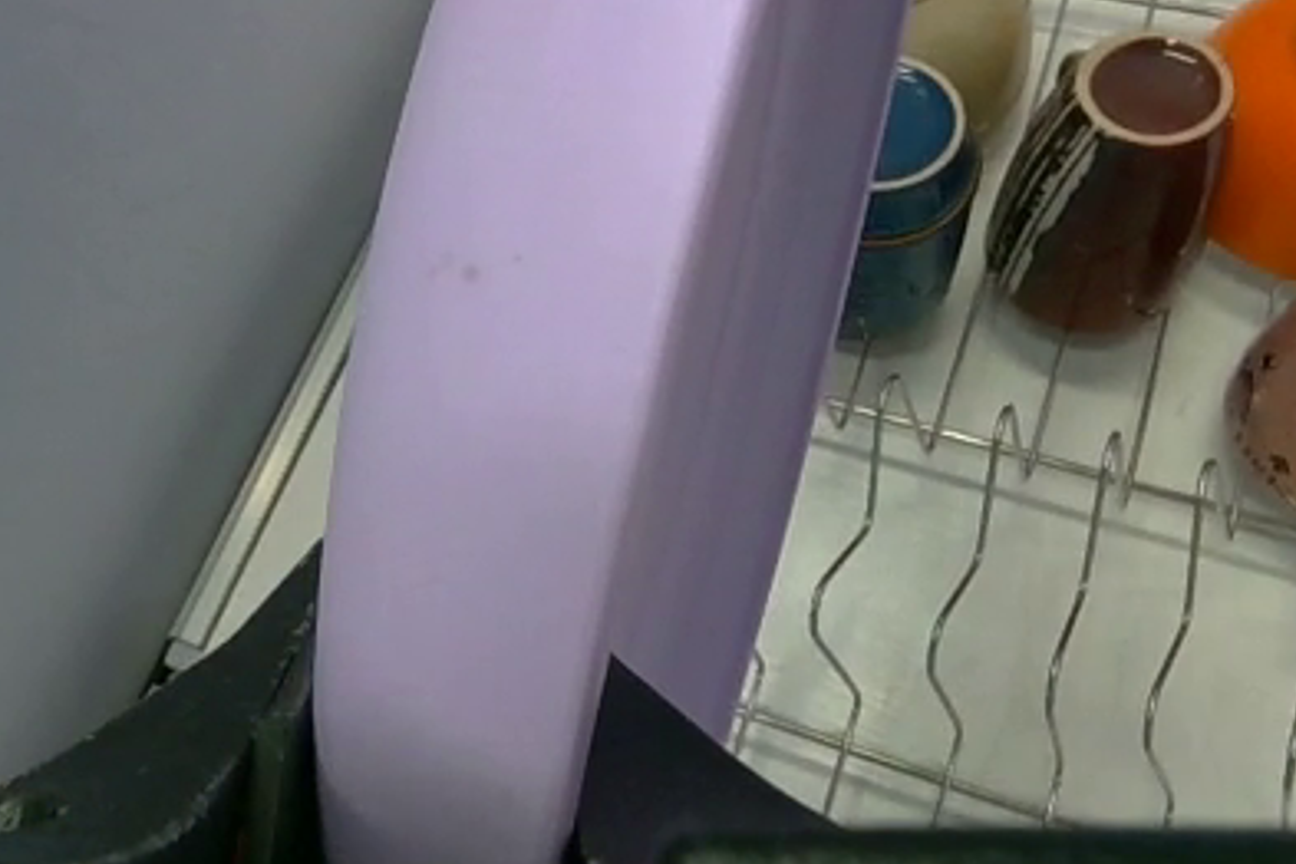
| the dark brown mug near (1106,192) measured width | 6 cm |
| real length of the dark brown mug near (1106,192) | 10 cm |
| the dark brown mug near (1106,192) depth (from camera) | 37 cm |
